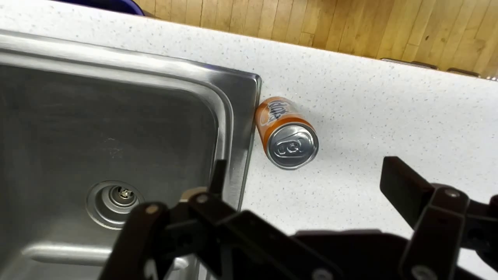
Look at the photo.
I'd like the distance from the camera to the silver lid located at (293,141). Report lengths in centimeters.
28.7 cm
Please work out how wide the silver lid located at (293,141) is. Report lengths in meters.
0.052 m
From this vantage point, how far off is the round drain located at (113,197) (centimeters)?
59.0 cm
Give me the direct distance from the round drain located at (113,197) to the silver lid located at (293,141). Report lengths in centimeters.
46.1 cm
